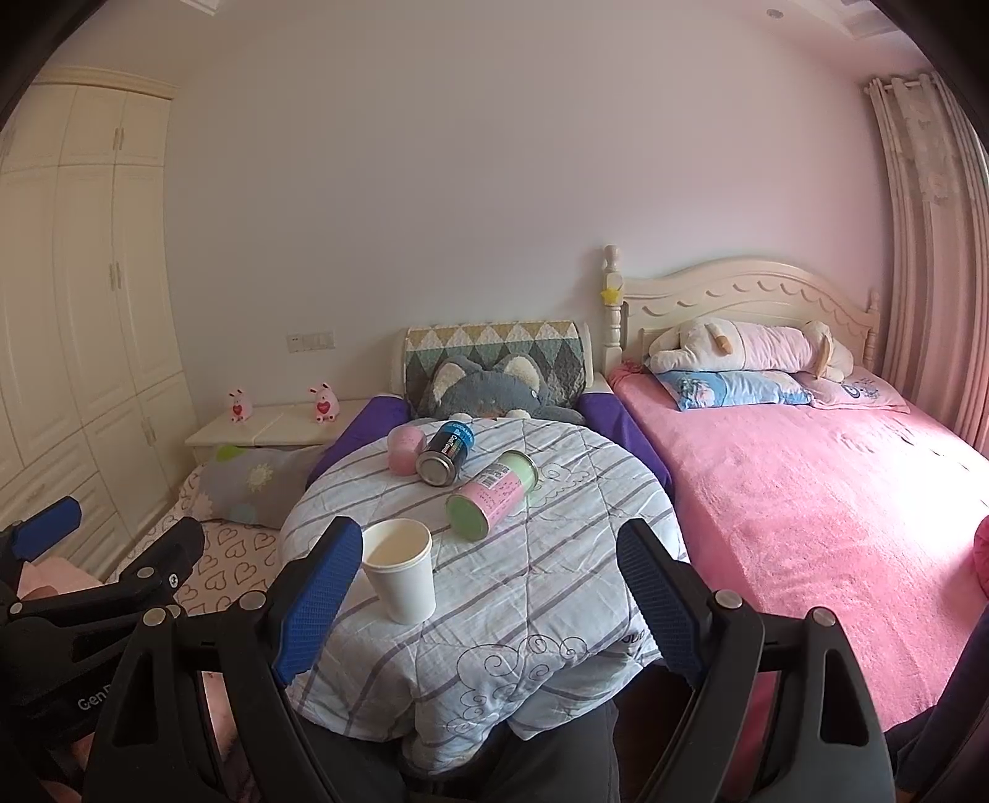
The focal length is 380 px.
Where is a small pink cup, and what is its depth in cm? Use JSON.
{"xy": [407, 438], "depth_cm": 61.5}
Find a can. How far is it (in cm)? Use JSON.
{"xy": [441, 461], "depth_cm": 55.7}
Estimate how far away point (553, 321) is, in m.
1.443
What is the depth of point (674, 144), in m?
1.124
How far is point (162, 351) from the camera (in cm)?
149.0
